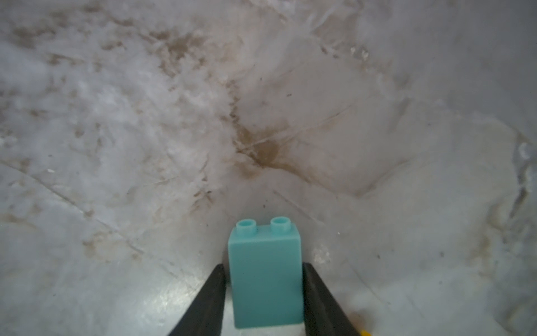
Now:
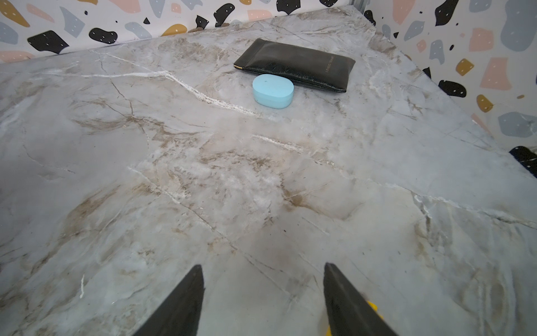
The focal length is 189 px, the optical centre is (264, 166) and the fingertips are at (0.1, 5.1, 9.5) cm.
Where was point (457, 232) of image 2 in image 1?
out of view
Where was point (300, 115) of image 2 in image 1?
out of view
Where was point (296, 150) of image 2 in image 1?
[277, 8]
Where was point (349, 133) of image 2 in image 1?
out of view
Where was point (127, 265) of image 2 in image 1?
out of view
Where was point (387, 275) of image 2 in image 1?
[408, 287]
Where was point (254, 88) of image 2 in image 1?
out of view
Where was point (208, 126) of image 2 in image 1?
out of view
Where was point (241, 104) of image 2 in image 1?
out of view
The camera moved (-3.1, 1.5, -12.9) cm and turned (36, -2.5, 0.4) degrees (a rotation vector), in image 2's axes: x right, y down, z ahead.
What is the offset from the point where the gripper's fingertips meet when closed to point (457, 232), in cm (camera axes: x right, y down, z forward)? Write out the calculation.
Same point in image 1: out of view, so can't triangulate
Depth by eye ≈ 18.8 cm
Right of the camera ≈ 19.4 cm
Down from the camera ≈ 6.1 cm
Offset = (right, down, depth) − fingertips = (19.4, 6.1, 18.8) − (0.1, 5.1, 9.5) = (19.3, 1.0, 9.3) cm
Would closing now pinch that exact spot? no
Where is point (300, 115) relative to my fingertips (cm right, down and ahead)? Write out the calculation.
Same point in image 1: out of view, so can't triangulate
Depth by eye ≈ 26.7 cm
Right of the camera ≈ 5.1 cm
Down from the camera ≈ -6.8 cm
Offset = (right, down, depth) − fingertips = (5.1, -6.8, 26.7) − (0.1, 5.1, 9.5) = (5.0, -11.9, 17.2) cm
Would closing now pinch that exact spot? no
